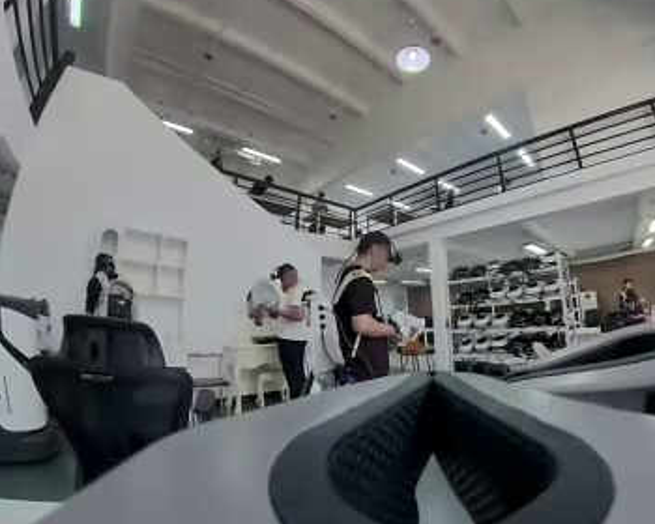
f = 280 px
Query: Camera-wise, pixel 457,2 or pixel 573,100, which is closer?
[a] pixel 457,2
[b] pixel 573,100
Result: b
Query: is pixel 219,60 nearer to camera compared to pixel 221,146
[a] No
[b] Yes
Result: b
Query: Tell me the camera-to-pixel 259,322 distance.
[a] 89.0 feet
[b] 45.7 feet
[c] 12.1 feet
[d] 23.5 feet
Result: c
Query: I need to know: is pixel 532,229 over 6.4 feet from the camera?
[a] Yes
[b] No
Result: a
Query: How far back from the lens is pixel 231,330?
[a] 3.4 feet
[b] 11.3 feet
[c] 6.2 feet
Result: b
